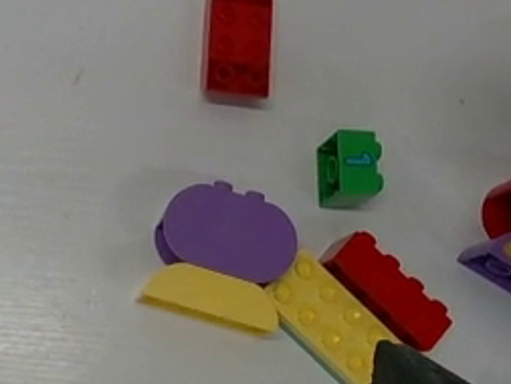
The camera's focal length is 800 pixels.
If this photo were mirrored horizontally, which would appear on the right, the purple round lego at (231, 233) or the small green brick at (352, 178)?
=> The purple round lego
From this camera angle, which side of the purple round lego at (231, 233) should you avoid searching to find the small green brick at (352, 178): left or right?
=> Left
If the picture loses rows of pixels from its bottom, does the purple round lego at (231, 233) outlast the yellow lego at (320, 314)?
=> Yes
